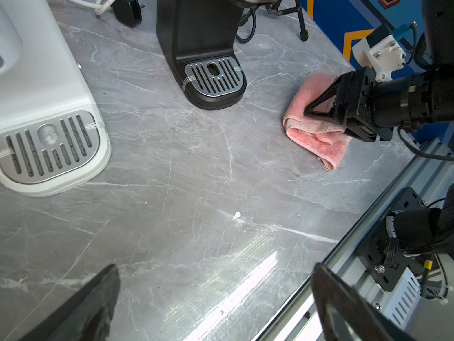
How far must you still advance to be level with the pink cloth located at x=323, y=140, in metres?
0.257 metres
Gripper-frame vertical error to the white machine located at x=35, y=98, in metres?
0.051 metres up
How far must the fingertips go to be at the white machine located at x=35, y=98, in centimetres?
26.4 centimetres
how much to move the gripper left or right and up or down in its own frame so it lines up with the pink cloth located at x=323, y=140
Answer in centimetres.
18.7 centimetres right, 3.1 centimetres down
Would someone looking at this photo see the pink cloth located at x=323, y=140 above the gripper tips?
yes
